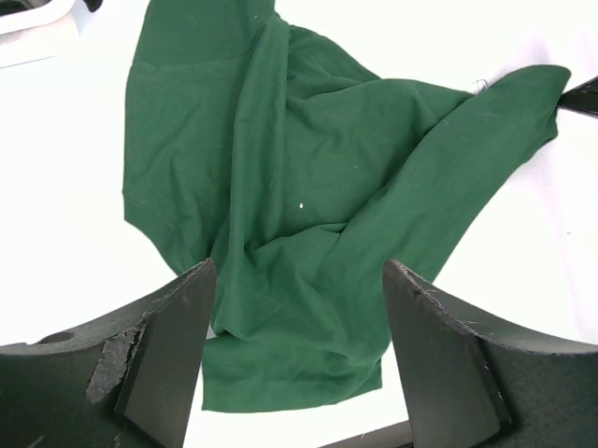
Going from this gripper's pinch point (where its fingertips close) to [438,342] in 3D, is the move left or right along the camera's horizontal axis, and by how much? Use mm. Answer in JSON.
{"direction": "right", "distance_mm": 36}

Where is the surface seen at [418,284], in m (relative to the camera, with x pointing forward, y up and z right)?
(0.117, -0.018, 0.037)

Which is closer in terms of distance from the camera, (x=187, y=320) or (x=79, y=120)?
(x=187, y=320)

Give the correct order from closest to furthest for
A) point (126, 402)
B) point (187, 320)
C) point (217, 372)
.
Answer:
point (126, 402) → point (187, 320) → point (217, 372)

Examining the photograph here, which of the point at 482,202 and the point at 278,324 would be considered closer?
the point at 278,324

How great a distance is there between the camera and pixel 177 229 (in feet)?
1.278

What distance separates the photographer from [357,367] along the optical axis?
1.240 ft

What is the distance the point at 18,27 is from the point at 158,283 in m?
0.256

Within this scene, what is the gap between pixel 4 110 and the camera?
382mm

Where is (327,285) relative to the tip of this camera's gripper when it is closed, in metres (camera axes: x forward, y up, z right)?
(0.255, -0.047, 0.030)

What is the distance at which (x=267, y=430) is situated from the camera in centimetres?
39.1

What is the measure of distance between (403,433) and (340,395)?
102mm

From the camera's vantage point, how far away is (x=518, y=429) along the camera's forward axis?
63 millimetres

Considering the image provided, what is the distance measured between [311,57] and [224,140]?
14.6 centimetres

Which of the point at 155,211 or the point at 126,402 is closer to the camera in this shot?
the point at 126,402

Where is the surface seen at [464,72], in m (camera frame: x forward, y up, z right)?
(0.468, 0.200, 0.210)

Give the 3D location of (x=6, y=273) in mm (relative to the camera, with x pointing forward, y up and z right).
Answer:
(368, -47, -301)

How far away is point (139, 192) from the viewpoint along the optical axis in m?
0.389

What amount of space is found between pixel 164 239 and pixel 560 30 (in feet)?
1.918

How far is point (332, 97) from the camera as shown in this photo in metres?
0.415

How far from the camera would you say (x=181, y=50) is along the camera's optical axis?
1.348ft

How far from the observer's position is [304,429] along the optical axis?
0.397m

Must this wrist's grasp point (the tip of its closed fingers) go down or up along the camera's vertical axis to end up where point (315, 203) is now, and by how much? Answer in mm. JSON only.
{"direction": "up", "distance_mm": 45}

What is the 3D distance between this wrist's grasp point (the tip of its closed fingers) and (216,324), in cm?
22.5

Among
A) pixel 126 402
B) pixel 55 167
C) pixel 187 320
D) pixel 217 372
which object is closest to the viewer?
pixel 126 402

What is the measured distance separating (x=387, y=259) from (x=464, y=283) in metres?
0.108

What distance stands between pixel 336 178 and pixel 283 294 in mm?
150
